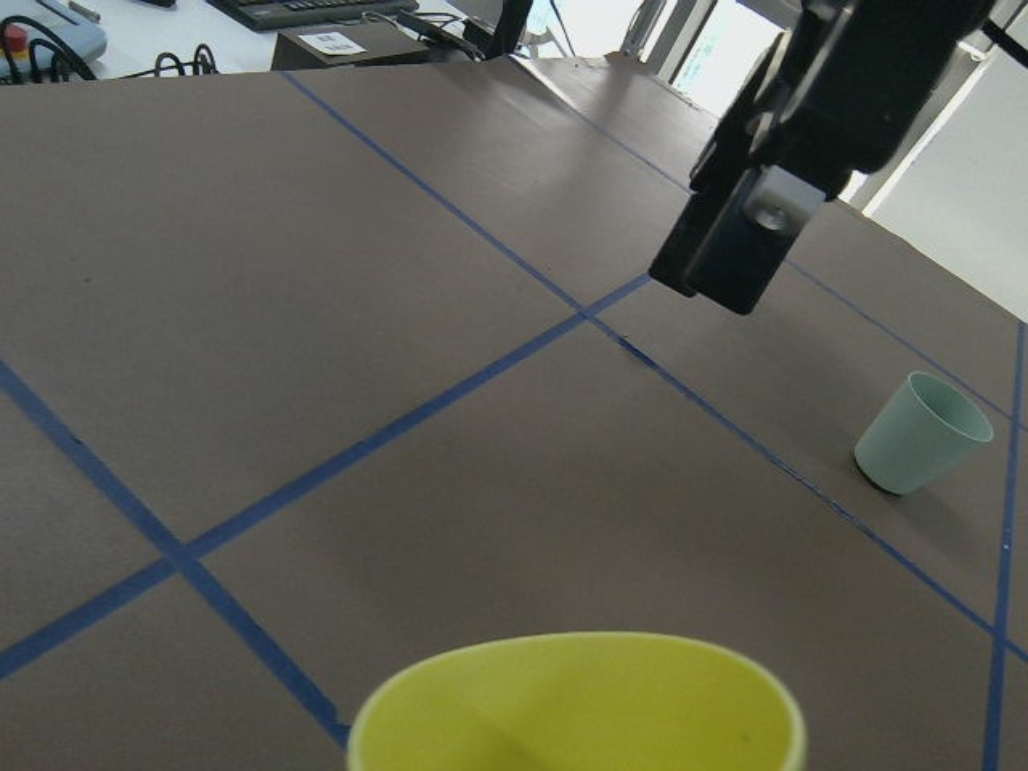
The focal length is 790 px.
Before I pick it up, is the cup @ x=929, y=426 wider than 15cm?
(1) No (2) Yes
(1) No
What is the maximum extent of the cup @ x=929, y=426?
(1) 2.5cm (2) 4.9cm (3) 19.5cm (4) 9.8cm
(4) 9.8cm
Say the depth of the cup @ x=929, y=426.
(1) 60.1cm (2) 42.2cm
(1) 60.1cm
